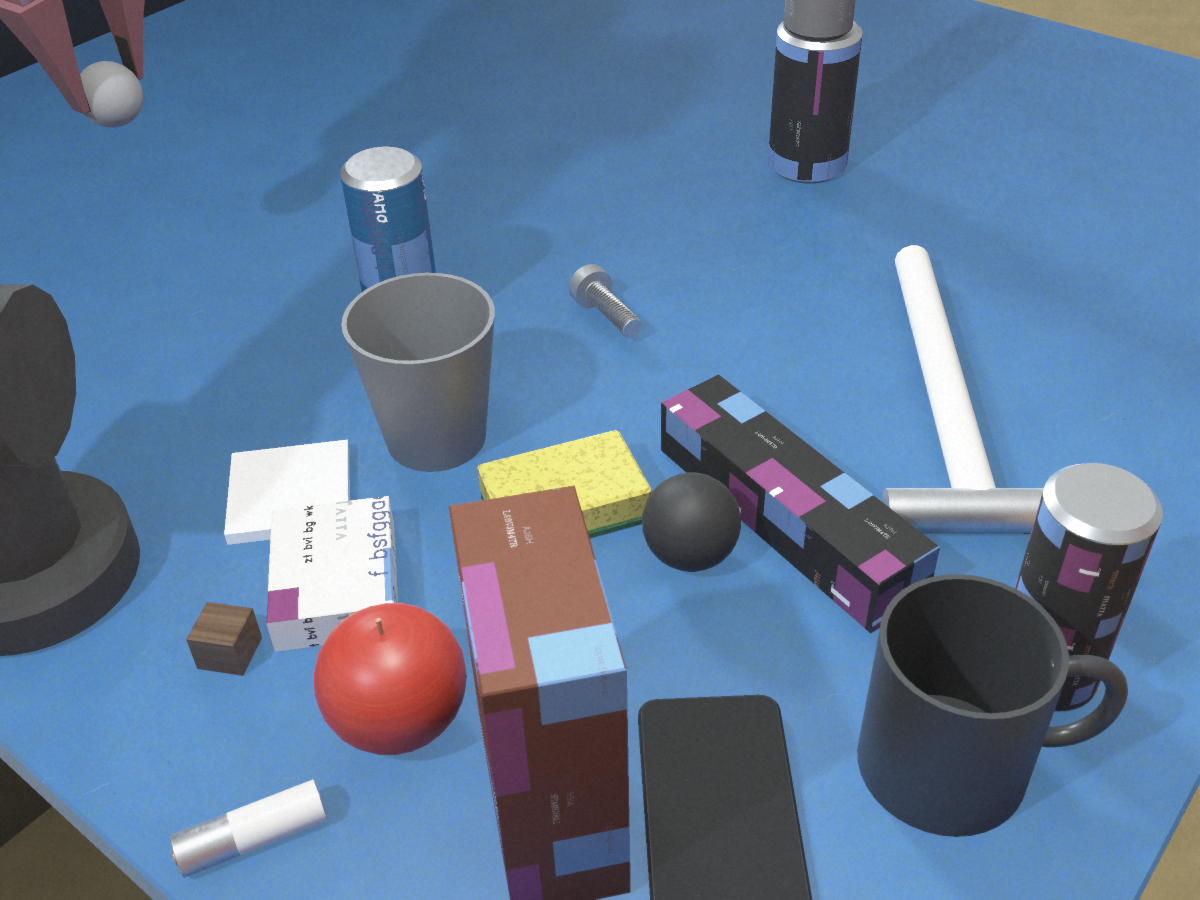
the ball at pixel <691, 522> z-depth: 71 cm
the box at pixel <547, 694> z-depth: 49 cm
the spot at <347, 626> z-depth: 64 cm
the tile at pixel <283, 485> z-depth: 80 cm
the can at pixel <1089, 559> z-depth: 59 cm
